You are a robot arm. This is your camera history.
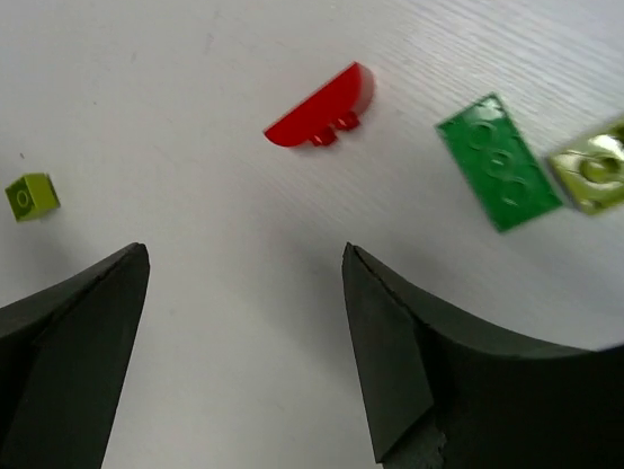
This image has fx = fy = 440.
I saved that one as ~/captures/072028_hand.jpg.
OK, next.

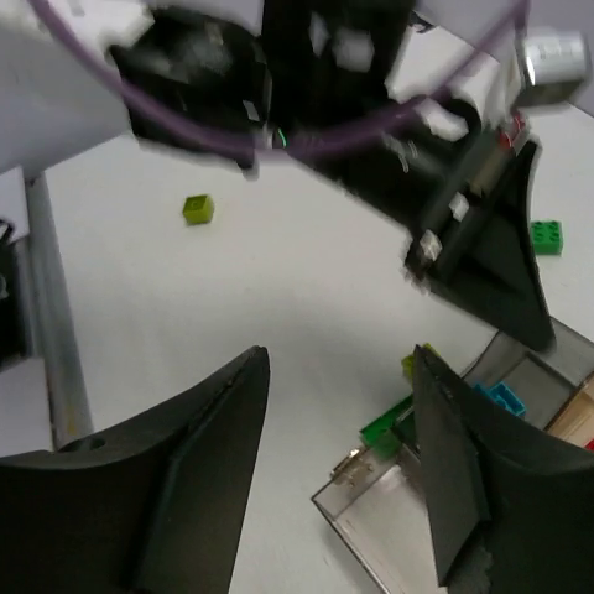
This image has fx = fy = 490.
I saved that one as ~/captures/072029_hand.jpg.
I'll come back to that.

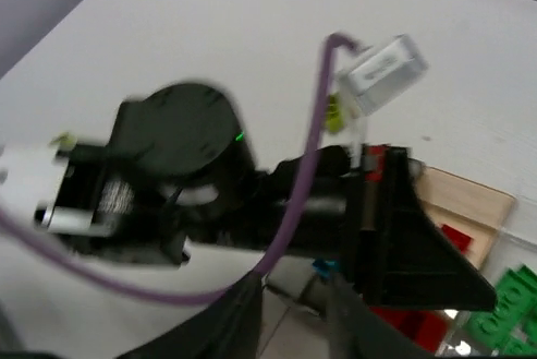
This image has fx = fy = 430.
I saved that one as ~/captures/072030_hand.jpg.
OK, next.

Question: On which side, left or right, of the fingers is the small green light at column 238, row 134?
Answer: left

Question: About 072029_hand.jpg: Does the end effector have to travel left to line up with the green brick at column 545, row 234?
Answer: nope

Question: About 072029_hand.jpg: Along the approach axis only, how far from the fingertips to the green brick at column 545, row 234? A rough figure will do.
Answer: 12in

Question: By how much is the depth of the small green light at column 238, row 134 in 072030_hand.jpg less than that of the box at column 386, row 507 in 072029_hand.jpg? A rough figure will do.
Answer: 8in

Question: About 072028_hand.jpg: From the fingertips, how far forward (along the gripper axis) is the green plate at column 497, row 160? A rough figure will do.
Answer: 3in

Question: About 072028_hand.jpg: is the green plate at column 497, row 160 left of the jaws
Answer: nope

